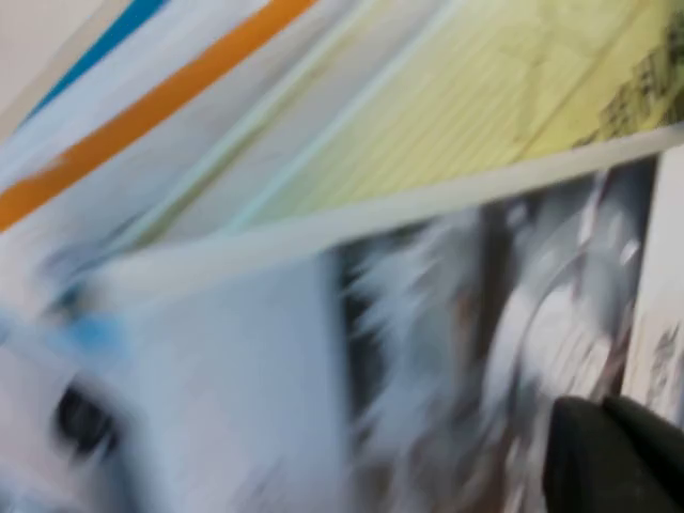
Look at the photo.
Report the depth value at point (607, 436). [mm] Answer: I'd estimate 98 mm.
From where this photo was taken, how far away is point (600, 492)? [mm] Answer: Its depth is about 84 mm.
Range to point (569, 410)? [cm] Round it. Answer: 11 cm from the camera.
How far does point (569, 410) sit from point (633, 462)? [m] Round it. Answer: Roughly 0.02 m.
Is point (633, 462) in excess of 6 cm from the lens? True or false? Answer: True.
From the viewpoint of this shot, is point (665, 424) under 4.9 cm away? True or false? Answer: False.
